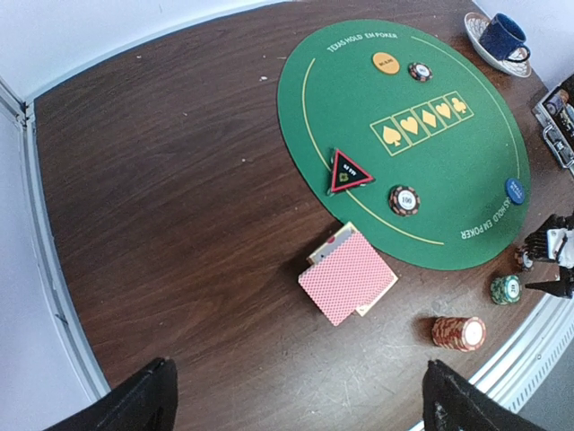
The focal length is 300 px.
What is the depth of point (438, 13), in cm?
55.0
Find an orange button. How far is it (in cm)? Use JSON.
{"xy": [386, 63], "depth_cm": 45.2}
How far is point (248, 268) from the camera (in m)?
0.338
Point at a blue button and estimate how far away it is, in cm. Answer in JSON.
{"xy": [514, 189], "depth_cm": 42.7}
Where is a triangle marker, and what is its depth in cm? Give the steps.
Pixel: (349, 173)
Edges: (331, 171), (370, 174)
Apparent size = sqrt((370 - 331)**2 + (174 - 171)**2) = 39 px
Real size ~ 5.1 cm
Depth = focal length * real size / apparent size = 300 * 5.1 / 39 = 39.2 cm
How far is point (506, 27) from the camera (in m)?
0.476
